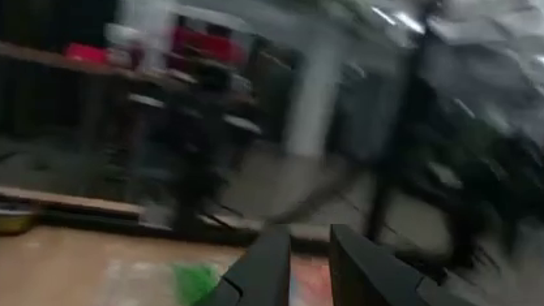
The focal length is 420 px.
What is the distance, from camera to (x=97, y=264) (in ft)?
1.963

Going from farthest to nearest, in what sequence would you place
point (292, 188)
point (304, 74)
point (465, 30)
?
1. point (304, 74)
2. point (292, 188)
3. point (465, 30)

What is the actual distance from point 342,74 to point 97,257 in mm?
4668

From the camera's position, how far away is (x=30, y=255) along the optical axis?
583mm

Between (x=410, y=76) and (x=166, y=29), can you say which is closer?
(x=410, y=76)

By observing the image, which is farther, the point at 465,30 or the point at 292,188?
the point at 292,188

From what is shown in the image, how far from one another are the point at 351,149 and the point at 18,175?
3514 millimetres

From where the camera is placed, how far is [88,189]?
3192mm

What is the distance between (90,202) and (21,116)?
10.644 ft

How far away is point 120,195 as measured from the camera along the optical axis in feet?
10.400

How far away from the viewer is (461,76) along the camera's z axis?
3943mm

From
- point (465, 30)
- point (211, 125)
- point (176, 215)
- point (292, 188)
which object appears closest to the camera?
point (211, 125)

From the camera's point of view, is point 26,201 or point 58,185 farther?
point 58,185

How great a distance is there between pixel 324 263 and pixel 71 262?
1.443ft

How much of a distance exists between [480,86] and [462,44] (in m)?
0.424

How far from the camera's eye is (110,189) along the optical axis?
324.4 centimetres

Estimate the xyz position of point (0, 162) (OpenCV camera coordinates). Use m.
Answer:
(-2.221, 0.076, 3.431)

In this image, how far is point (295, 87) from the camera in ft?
16.357

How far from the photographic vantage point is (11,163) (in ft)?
11.362

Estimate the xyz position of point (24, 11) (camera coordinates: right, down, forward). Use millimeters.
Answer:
(-2407, -1379, 4128)

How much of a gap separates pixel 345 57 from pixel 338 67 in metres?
0.130

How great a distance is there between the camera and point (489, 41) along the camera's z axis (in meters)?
3.903

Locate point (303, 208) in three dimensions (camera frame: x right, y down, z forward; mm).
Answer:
(59, 106, 792)
